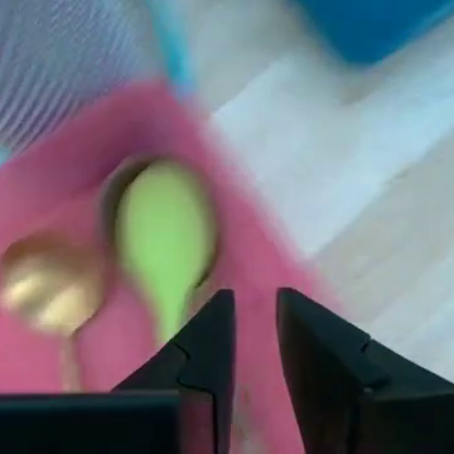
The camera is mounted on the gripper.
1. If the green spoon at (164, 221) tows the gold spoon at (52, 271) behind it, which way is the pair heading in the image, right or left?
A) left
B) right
B
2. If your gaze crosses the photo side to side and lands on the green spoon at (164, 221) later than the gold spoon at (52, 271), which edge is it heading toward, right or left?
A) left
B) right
B
